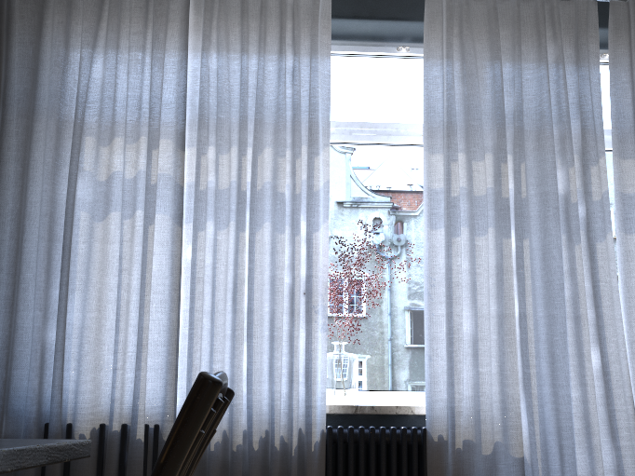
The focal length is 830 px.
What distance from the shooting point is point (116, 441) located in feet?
11.4

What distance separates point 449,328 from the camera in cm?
359

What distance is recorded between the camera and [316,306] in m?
3.59

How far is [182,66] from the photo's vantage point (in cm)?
382

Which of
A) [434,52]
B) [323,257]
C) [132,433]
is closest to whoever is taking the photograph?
[132,433]

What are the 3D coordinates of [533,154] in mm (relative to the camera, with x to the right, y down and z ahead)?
(1001, -386, 3837)

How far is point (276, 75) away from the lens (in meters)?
3.85

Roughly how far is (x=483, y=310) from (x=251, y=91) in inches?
57.0

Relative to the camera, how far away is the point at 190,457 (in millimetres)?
902

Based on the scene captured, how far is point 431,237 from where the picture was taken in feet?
12.2

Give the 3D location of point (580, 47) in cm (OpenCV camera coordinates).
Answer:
(124, -89, 392)

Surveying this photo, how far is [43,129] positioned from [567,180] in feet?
7.84

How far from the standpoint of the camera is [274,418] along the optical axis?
11.4 feet

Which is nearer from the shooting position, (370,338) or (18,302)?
(18,302)

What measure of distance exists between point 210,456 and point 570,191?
1970mm

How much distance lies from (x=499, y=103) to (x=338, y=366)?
142 cm

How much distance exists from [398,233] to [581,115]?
102cm

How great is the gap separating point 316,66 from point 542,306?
1.49 meters

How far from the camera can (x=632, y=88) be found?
393 centimetres

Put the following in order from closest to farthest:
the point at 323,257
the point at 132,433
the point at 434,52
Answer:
the point at 132,433 → the point at 323,257 → the point at 434,52

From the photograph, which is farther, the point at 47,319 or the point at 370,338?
the point at 370,338

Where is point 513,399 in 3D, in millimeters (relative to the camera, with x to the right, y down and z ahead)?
(843, 693, 3530)

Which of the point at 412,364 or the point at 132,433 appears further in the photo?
the point at 412,364
